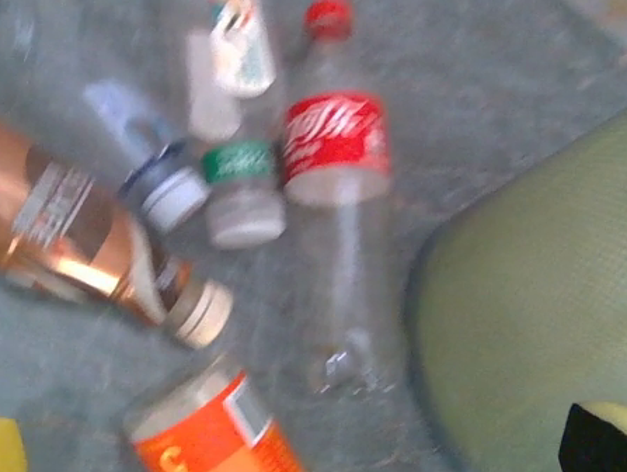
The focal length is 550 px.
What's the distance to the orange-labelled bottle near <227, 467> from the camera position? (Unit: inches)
around 9.0 in

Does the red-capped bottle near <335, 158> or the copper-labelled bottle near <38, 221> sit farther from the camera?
the red-capped bottle

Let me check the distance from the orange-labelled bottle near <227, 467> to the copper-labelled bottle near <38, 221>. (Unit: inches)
around 5.2 in

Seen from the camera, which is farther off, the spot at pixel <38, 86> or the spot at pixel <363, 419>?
the spot at pixel <363, 419>

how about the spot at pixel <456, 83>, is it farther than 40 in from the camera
no

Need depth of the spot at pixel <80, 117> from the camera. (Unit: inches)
around 10.4 in

